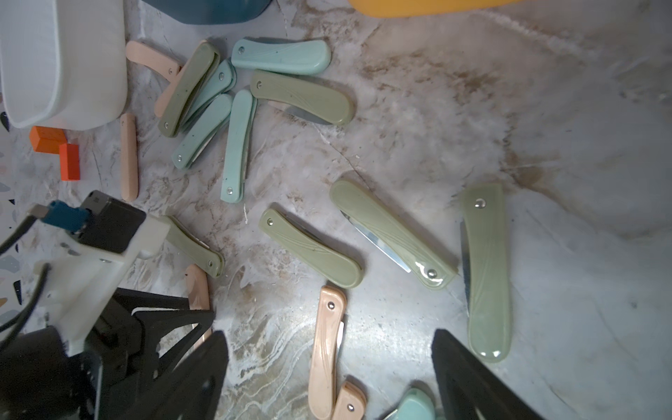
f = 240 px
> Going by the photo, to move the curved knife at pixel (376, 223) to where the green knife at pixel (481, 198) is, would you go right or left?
Right
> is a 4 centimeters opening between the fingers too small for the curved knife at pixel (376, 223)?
Nope
